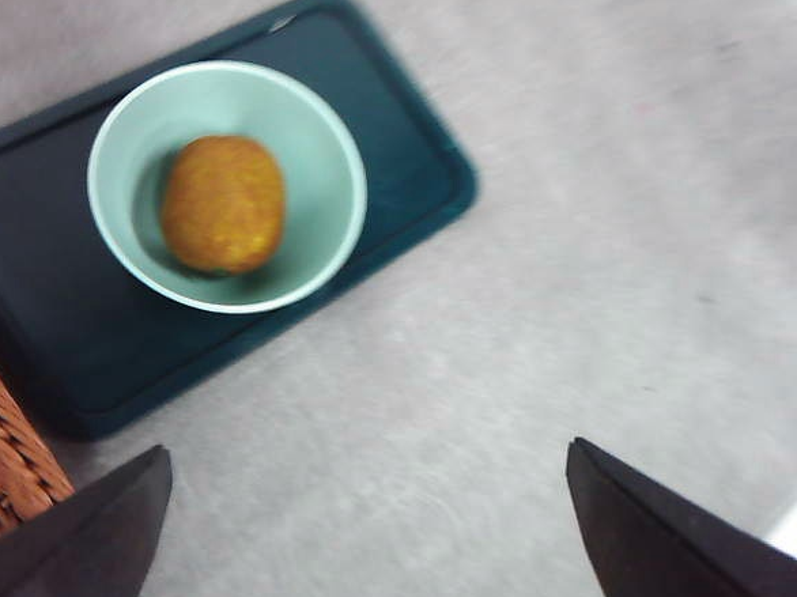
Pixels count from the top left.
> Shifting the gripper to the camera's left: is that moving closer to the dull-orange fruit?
Yes
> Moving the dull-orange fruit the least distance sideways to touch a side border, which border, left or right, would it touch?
Left
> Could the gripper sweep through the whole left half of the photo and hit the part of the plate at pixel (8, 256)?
Yes
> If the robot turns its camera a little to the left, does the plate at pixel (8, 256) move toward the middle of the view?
Yes
